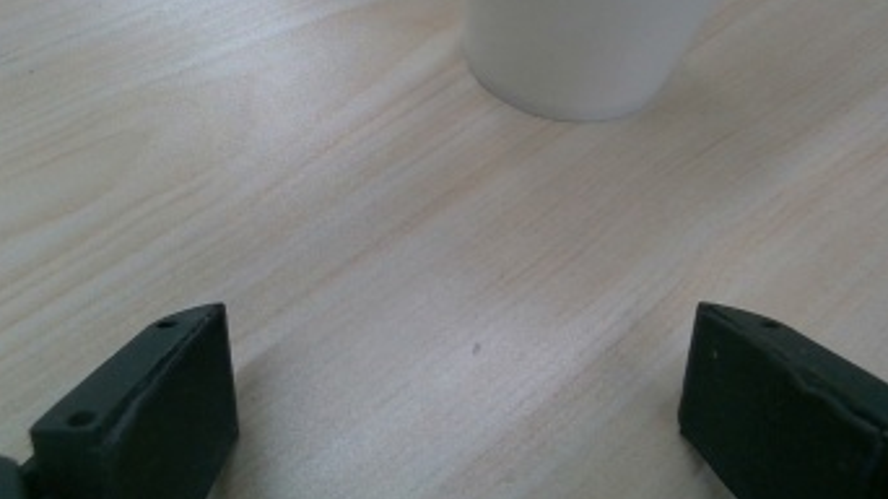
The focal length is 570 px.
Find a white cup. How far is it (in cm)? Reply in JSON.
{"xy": [585, 48], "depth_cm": 12.6}
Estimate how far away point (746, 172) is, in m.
0.133
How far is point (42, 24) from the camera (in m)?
0.162
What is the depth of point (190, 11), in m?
0.165
